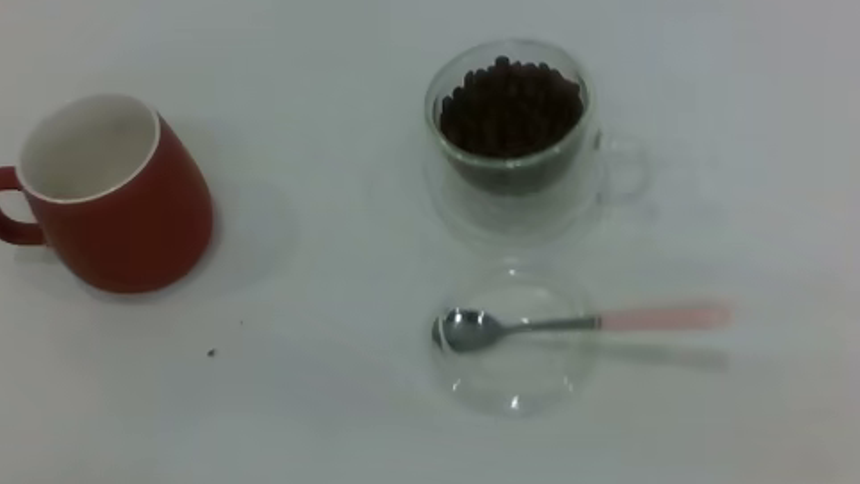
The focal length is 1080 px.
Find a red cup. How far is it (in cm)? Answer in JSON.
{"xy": [116, 193], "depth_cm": 55.0}
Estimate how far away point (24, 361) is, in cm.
61.3
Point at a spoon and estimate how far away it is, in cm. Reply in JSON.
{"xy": [466, 331], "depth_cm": 57.0}
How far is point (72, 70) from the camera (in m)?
0.744
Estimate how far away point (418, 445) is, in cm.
54.2
